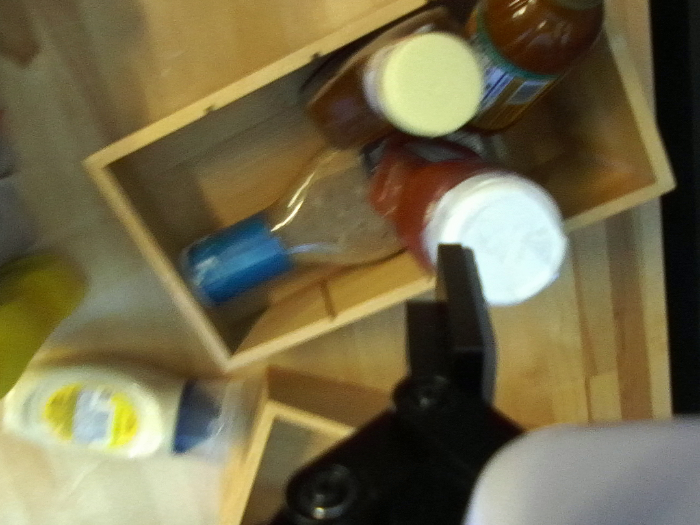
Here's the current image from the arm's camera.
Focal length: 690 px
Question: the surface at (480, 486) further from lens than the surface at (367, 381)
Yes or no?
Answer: No

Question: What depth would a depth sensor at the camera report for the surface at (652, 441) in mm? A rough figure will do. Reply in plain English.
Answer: About 75 mm.

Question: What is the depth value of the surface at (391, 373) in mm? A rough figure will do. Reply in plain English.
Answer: 501 mm or so.

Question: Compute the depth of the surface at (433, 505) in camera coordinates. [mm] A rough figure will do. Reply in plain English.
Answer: Estimated at 106 mm.

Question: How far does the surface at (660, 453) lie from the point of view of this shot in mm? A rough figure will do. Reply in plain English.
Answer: It's 74 mm away.

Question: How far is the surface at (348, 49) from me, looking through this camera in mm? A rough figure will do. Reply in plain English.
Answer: Roughly 345 mm.

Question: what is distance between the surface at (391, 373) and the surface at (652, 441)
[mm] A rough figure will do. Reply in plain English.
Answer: It comes to 430 mm.

